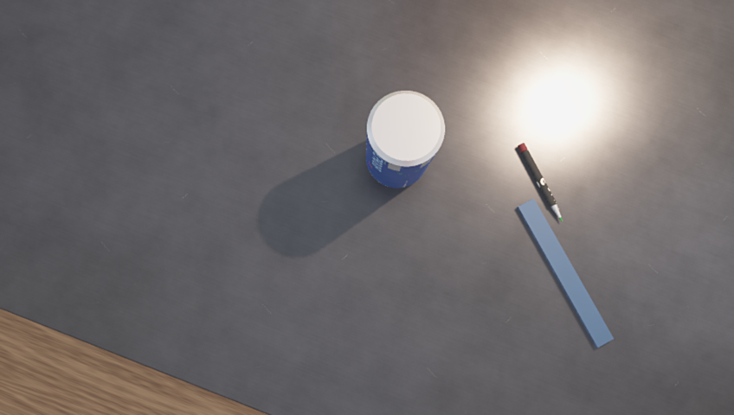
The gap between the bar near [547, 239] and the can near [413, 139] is 0.105 metres.
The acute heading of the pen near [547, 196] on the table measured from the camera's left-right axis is 64°.
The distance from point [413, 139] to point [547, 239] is 0.206 metres.
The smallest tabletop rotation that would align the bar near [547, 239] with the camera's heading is 31°.
